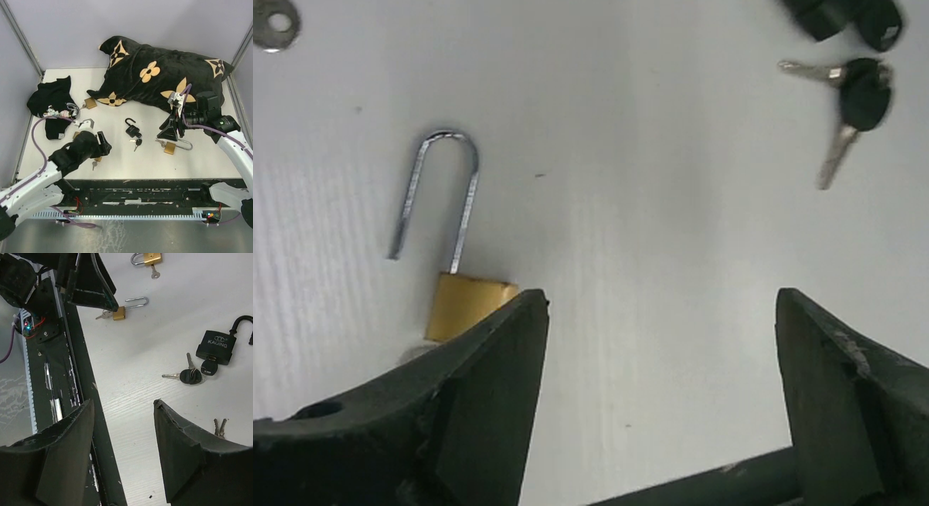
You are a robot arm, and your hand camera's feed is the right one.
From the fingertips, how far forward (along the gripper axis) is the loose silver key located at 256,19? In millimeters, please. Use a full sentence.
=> For the fingertips to be even with the loose silver key located at 256,19, the arm must advance 91 millimeters.
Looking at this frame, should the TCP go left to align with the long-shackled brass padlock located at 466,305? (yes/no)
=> Yes
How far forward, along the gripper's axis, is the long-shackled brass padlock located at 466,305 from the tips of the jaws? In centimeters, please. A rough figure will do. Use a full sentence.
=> Ignoring sideways offset, the long-shackled brass padlock located at 466,305 is ahead of the fingertips along the gripper's axis by 3 centimeters.
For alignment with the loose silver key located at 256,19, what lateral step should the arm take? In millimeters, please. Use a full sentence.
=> The lateral move that lines the hand up with the loose silver key located at 256,19 is 134 millimeters left.
